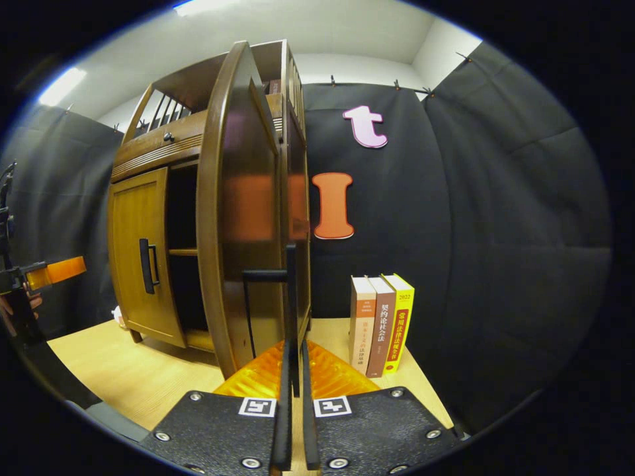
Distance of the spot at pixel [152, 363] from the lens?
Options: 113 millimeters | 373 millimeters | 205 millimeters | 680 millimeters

373 millimeters

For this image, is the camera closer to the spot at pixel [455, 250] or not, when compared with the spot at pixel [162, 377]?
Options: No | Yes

No

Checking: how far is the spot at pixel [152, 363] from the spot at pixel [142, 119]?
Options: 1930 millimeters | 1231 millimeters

1930 millimeters

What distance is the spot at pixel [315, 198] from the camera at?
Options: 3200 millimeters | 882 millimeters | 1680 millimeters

882 millimeters

